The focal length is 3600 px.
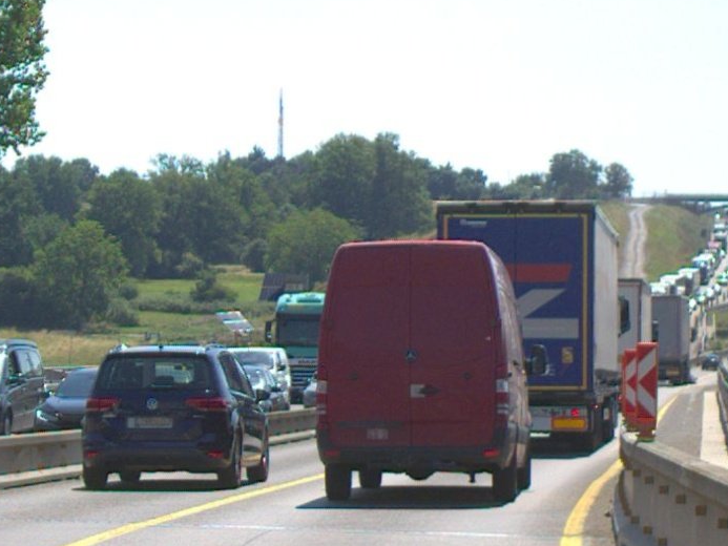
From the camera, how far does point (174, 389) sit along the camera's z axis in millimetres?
39757

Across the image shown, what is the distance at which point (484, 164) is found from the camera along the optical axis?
58.5 metres

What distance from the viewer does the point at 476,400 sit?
35264mm

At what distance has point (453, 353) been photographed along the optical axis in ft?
116

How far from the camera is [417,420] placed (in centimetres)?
3537

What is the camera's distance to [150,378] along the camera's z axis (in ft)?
130

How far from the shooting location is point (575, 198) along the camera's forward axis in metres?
58.3
